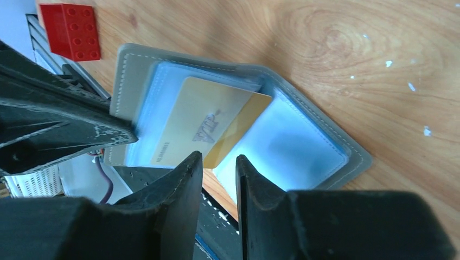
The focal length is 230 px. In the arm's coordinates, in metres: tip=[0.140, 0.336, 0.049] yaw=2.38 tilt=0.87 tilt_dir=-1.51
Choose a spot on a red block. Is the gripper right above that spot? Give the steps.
Red block: at (69, 19)
Going straight down, the gripper lands at: (241, 145)
Offset right in the image ≈ -0.236 m
Offset up in the image ≈ 0.101 m
Image right, in the arm's axes = (cos(yaw), sin(yaw)) = (cos(2.38), sin(2.38)) = (-0.724, 0.690)
Image up, in the arm's axes = (-sin(yaw), cos(yaw)) = (-0.690, -0.724)
Move = offset right × image right + offset up × image up = -0.236 × (-0.724, 0.690) + 0.101 × (-0.690, -0.724) = (0.101, -0.236) m
New position = tip + move = (0.140, 0.336) + (0.101, -0.236) = (0.241, 0.100) m
Length of the move = √(0.101² + (-0.236)²) = 0.257 m
Lined up (within 0.02 m)? 0.257 ≥ 0.02, so no
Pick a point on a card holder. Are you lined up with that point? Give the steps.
Card holder: at (299, 149)
Going straight down, the gripper lands at: (241, 145)
Offset right in the image ≈ 0.042 m
Offset up in the image ≈ 0.008 m
Image right, in the arm's axes = (cos(yaw), sin(yaw)) = (cos(2.38), sin(2.38)) = (-0.724, 0.690)
Image up, in the arm's axes = (-sin(yaw), cos(yaw)) = (-0.690, -0.724)
Move = offset right × image right + offset up × image up = 0.042 × (-0.724, 0.690) + 0.008 × (-0.690, -0.724) = (-0.036, 0.023) m
New position = tip + move = (0.140, 0.336) + (-0.036, 0.023) = (0.104, 0.359) m
Length of the move = √((-0.036)² + 0.023²) = 0.043 m
Lined up (within 0.02 m)? 0.043 ≥ 0.02, so no
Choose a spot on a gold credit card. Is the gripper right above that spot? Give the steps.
Gold credit card: at (210, 104)
Going straight down, the gripper lands at: (241, 145)
Offset right in the image ≈ 0.004 m
Offset up in the image ≈ 0.036 m
Image right, in the arm's axes = (cos(yaw), sin(yaw)) = (cos(2.38), sin(2.38)) = (-0.724, 0.690)
Image up, in the arm's axes = (-sin(yaw), cos(yaw)) = (-0.690, -0.724)
Move = offset right × image right + offset up × image up = 0.004 × (-0.724, 0.690) + 0.036 × (-0.690, -0.724) = (-0.028, -0.023) m
New position = tip + move = (0.140, 0.336) + (-0.028, -0.023) = (0.112, 0.313) m
Length of the move = √((-0.028)² + (-0.023)²) = 0.036 m
Lined up (within 0.02 m)? 0.036 ≥ 0.02, so no
